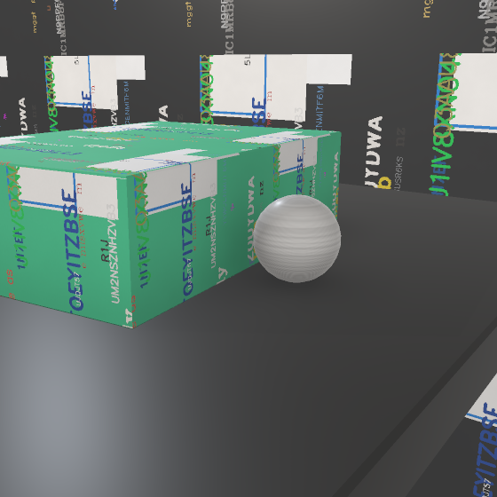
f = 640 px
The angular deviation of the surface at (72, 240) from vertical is 0 deg.
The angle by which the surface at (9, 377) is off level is 0 deg.
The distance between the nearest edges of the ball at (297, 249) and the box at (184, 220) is 0.8 centimetres.
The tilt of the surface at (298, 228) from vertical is 27 deg.
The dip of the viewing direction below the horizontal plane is 16 deg.
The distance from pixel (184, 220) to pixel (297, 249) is 5.4 centimetres.
